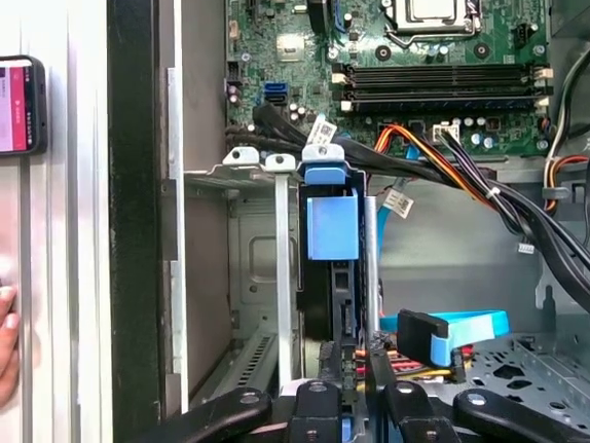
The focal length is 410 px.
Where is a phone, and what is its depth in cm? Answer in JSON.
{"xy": [24, 118], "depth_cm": 31.7}
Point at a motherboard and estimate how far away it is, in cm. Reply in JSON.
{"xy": [426, 41], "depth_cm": 30.8}
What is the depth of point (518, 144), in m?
0.31
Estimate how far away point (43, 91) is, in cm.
32.4
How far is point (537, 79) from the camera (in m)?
0.29
